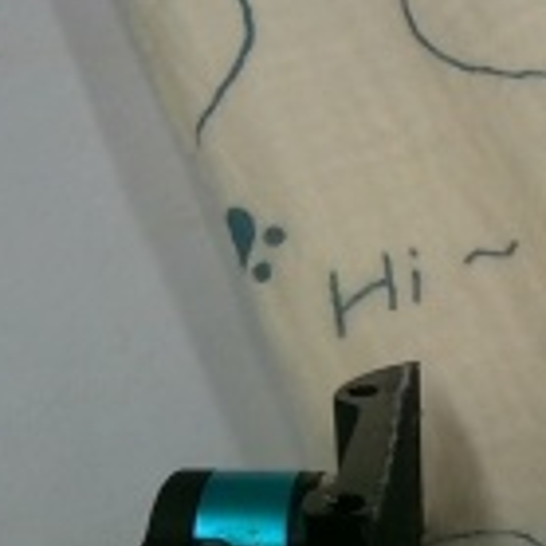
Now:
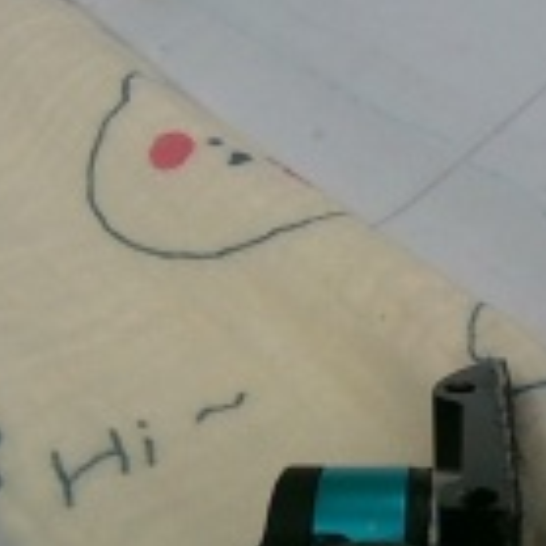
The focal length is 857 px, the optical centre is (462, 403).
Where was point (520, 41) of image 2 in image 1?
out of view
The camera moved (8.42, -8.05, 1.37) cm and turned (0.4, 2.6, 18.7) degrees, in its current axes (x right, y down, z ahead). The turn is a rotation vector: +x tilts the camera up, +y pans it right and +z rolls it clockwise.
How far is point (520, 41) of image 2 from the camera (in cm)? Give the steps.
Match in image 1: out of view, so can't triangulate
Depth ≈ 16.9 cm
